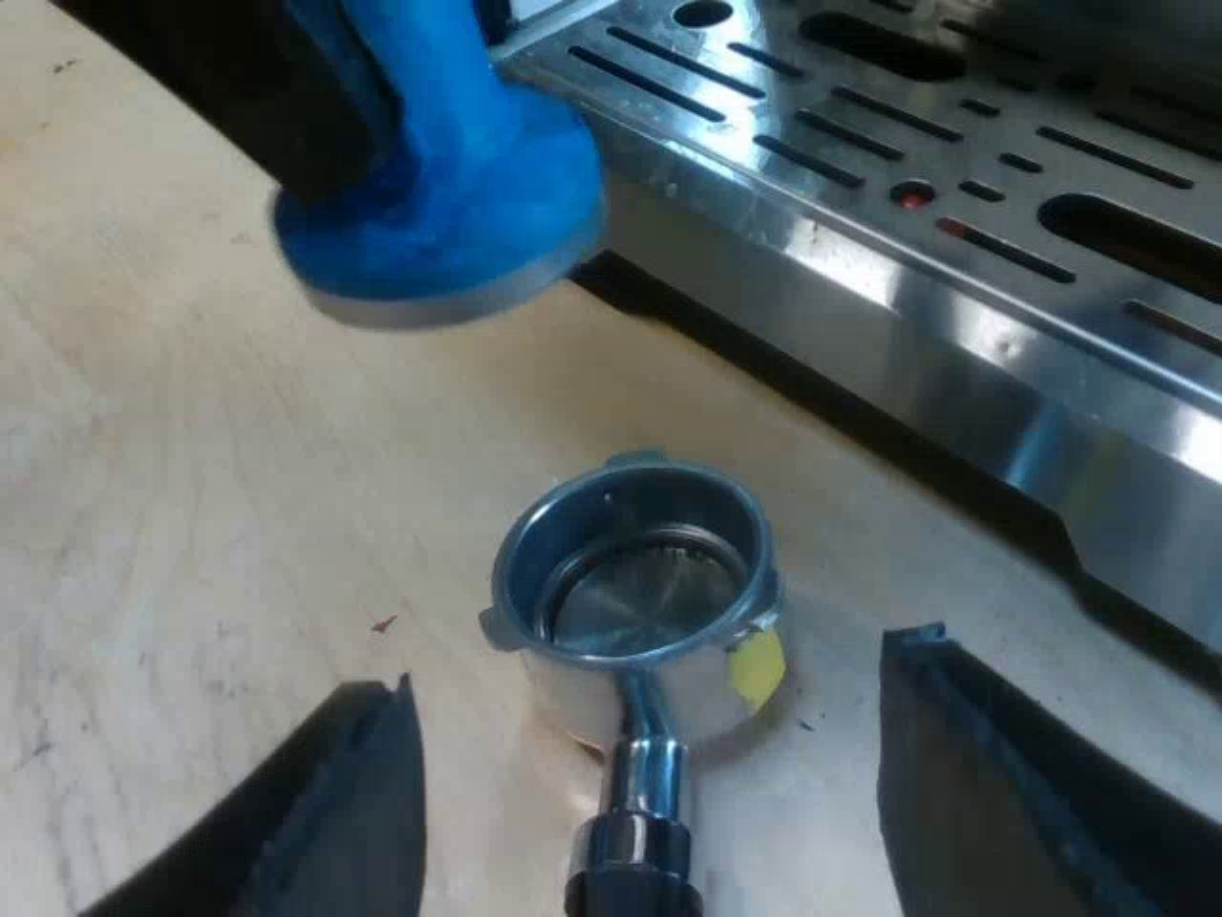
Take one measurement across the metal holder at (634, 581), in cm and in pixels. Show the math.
True size: about 5.0 cm
Edge pixels: (535, 690), (779, 678)
Apparent size = sqrt((779 - 535)^2 + (690 - 678)^2) = 244 px
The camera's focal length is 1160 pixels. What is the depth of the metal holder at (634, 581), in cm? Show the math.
Depth = focal length * true size / apparent size = 1160 * 5.0 / 244 = 23.8 cm
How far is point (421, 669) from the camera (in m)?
0.277
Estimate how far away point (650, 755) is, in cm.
23.0
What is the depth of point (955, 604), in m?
0.272
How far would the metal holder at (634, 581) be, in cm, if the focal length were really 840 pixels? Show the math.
Depth = focal length * true size / apparent size = 840 * 5.0 / 244 = 17.2 cm
